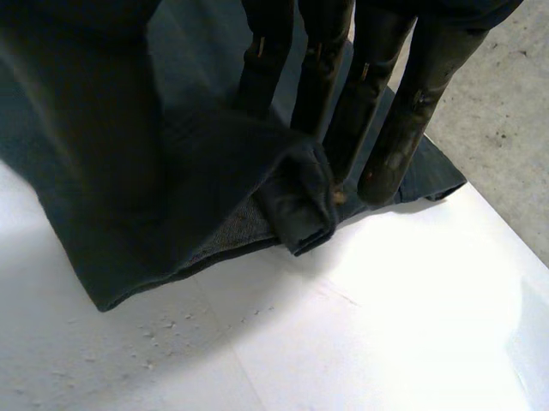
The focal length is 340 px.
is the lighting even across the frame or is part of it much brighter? It's uneven, with the lower right much brighter than the rest.
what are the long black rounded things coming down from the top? They look like the fingers of a robotic hand.
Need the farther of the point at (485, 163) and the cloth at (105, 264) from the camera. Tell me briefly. My answer is the point at (485, 163).
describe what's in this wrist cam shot A black robotic hand with several fingers is over a dark piece of fabric with a folded edge, lying on a white surface with a grey speckled floor beyond it.
